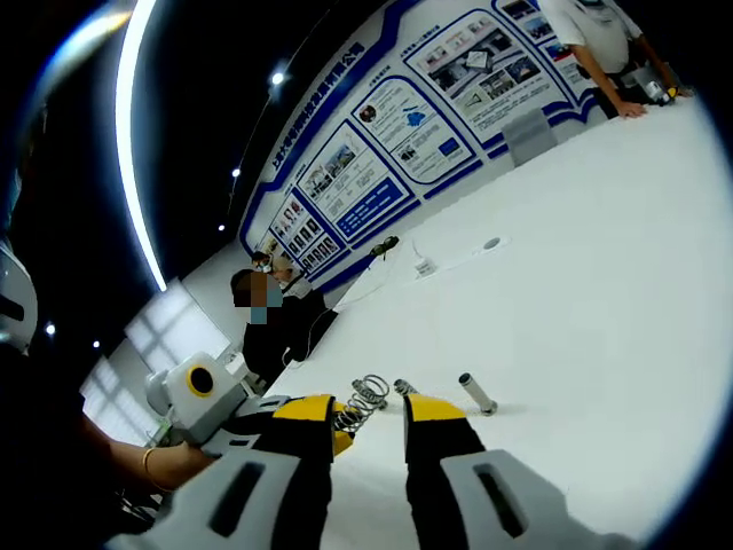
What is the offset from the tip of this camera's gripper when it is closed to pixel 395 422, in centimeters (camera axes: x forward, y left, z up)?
(13.5, -2.7, -10.9)

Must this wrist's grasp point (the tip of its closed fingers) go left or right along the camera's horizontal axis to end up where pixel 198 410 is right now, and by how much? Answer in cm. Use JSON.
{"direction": "left", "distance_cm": 14.2}

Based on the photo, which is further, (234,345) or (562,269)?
(234,345)

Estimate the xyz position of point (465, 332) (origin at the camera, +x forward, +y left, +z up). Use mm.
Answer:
(310, -131, -69)

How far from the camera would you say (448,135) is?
173.6 cm

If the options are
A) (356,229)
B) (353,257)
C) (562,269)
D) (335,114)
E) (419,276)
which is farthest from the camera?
(353,257)

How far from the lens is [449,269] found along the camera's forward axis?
0.510 metres

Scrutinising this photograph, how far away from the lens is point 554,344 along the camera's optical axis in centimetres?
18.3

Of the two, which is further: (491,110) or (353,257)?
(353,257)

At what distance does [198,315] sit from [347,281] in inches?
117.93

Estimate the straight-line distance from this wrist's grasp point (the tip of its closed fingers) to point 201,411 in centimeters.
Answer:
14.7

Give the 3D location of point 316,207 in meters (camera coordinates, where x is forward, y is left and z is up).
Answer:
(2.995, 0.707, 0.986)

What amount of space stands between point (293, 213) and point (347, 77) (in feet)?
6.751

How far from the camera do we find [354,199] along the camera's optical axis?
266.4 cm

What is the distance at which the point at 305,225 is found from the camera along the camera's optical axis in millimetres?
3299

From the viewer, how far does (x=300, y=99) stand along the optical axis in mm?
2030

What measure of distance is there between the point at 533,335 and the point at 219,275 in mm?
5179

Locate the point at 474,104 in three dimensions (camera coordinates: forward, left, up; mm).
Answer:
(1435, -853, 1463)

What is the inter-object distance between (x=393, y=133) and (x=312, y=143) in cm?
101.0

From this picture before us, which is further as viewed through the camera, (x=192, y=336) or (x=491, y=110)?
(x=192, y=336)

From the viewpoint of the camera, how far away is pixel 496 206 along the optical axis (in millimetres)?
599

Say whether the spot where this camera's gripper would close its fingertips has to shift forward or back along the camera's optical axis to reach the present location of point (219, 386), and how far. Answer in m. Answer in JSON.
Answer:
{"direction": "forward", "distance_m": 0.041}

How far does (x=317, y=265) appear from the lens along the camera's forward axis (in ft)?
12.429

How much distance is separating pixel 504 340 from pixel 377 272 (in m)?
0.734

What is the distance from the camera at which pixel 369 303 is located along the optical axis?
2.359 feet

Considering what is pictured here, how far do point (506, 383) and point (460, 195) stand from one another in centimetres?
220.5

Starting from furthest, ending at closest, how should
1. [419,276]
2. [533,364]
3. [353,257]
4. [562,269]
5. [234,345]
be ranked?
[234,345], [353,257], [419,276], [562,269], [533,364]
